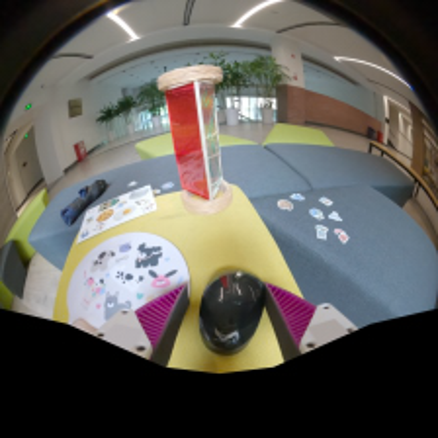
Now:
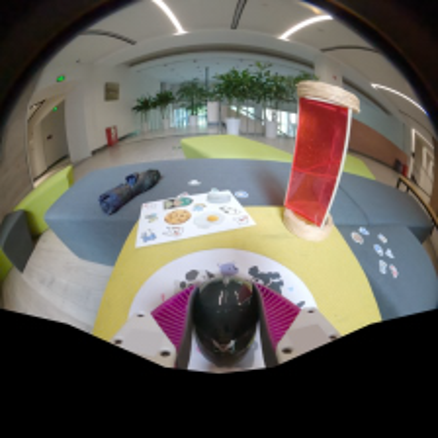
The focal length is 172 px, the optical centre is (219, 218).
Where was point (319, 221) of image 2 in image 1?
[207, 195]
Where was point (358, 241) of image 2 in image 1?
[286, 208]
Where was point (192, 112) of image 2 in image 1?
[154, 113]
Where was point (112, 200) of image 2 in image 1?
[70, 213]
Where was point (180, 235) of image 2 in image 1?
[102, 229]
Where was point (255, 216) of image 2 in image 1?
[160, 202]
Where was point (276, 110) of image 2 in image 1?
[237, 96]
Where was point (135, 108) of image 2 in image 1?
[99, 119]
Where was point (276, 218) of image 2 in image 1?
[179, 200]
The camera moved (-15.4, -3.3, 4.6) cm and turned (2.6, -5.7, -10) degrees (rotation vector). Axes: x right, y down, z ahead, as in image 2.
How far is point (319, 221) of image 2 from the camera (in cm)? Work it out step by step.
Match in image 1: (207, 195)
Lens distortion: too large to triangulate
Depth by eye ~ 25.4 cm
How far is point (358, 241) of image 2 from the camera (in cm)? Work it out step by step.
Match in image 1: (286, 208)
Lens distortion: too large to triangulate
Depth by eye ~ 31.9 cm
